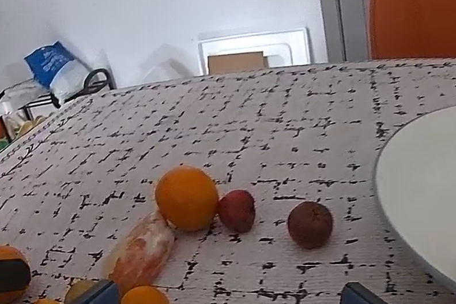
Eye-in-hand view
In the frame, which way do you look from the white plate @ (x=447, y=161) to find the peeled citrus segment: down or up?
down

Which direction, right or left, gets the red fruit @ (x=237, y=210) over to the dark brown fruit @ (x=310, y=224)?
right

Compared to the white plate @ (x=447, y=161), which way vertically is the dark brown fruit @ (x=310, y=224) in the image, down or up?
down

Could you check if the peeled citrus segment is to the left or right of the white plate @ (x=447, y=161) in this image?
left

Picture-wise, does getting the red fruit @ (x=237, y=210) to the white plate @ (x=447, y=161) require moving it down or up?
up

